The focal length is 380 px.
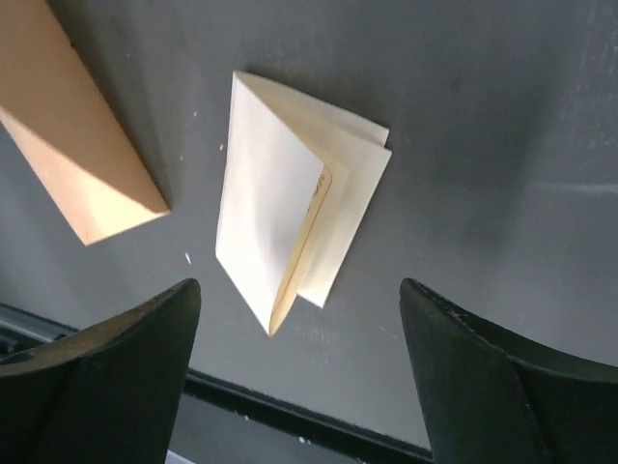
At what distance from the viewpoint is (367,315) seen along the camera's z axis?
8.10 inches

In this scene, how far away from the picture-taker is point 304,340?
0.239 metres

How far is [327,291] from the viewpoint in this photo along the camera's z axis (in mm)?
208

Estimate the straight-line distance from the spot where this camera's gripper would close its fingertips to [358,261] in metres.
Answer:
0.051

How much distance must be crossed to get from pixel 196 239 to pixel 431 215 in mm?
144

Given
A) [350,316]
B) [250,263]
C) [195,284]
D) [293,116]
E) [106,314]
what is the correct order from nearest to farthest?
[195,284], [293,116], [250,263], [350,316], [106,314]

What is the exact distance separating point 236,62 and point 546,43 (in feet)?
0.391

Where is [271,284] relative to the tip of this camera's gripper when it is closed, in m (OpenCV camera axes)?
(-0.013, 0.003, 0.026)

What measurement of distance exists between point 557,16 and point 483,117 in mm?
35

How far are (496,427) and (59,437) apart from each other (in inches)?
3.21

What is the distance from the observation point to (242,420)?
32.3cm

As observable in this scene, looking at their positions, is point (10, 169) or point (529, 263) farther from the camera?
point (10, 169)

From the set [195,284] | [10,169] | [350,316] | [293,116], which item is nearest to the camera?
[195,284]

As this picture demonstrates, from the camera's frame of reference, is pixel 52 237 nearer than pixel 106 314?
Yes

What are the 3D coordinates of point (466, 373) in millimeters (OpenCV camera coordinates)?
(38, 33, 89)

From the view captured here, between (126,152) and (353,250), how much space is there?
14.0cm

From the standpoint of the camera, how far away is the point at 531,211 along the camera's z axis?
14.4 centimetres

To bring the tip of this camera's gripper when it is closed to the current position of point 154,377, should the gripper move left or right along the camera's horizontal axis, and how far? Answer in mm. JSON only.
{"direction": "left", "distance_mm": 38}

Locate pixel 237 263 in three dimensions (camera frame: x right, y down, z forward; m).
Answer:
(-0.039, 0.015, 0.206)

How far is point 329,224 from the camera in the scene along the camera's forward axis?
18.6 cm

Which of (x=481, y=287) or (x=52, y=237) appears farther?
(x=52, y=237)

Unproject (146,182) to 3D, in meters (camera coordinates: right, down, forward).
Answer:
(-0.096, -0.031, 0.221)

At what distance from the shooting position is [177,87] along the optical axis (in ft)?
0.615

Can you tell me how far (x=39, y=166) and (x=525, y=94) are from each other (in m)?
0.308

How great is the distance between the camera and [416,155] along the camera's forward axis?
0.153 metres

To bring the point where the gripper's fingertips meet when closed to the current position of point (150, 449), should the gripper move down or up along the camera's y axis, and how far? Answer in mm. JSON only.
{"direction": "down", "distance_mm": 38}

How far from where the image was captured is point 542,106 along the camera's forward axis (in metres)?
0.126
